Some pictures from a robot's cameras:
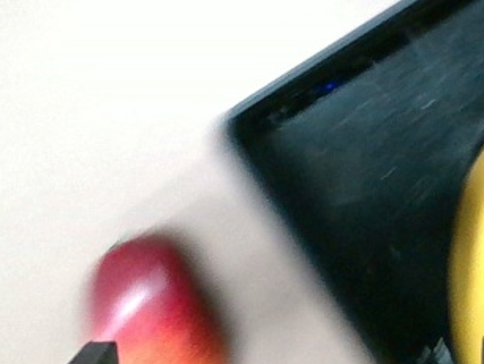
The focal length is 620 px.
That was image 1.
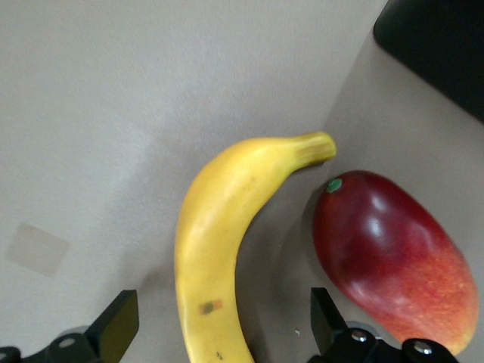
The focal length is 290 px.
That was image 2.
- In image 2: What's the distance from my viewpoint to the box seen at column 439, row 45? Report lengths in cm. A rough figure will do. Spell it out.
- Sixteen centimetres.
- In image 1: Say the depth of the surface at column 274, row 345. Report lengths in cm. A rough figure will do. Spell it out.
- Forty centimetres.
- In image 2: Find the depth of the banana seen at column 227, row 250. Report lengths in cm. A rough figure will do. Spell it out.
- Fifteen centimetres.
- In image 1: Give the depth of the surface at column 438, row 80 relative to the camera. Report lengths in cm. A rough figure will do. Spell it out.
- Thirty-five centimetres.
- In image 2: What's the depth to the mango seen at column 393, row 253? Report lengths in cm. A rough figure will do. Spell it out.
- Fourteen centimetres.
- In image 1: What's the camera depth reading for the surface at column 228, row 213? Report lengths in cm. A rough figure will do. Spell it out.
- Thirty-eight centimetres.
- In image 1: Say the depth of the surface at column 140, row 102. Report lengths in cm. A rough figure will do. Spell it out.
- Thirty-eight centimetres.
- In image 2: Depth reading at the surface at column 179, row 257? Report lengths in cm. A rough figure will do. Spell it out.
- Fifteen centimetres.
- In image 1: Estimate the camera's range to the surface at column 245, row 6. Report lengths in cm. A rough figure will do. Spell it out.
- Thirty-six centimetres.
